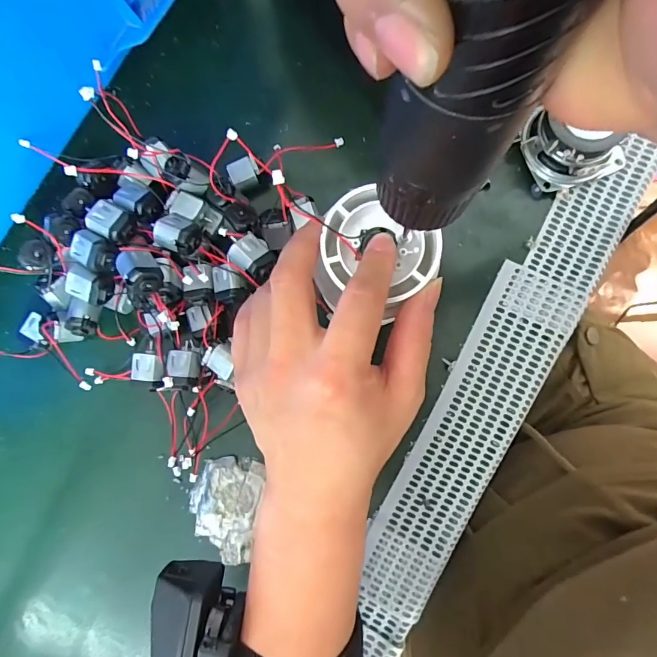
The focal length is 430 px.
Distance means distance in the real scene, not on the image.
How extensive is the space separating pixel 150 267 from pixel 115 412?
179 mm

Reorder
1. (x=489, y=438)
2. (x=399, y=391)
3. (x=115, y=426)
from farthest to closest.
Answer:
(x=115, y=426) > (x=489, y=438) > (x=399, y=391)

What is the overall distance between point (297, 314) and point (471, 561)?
22.5cm

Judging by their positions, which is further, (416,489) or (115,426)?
(115,426)

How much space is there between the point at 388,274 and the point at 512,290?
12.6 centimetres

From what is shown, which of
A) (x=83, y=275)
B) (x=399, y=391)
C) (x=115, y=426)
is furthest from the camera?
(x=115, y=426)

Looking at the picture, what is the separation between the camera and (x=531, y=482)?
11.65 inches

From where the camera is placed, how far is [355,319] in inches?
6.49

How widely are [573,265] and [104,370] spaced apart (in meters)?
0.30

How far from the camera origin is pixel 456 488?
0.865 ft

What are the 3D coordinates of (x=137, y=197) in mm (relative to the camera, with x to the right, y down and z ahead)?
(-111, -76, 246)

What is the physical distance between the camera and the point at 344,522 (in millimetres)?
190

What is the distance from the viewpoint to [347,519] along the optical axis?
191mm

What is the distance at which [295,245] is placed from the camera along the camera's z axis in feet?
0.60

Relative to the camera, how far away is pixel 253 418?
0.664ft

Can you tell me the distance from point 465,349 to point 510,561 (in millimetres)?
138

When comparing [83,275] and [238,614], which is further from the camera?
[83,275]

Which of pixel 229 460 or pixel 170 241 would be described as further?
pixel 229 460

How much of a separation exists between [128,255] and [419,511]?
0.23 m

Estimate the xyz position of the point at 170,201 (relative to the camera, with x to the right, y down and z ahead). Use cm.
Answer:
(-9.2, -7.4, 24.9)

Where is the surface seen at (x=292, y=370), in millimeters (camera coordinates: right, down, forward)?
(-15, 17, 173)

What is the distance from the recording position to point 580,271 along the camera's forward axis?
0.26 meters

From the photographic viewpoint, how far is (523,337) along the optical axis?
0.26 m
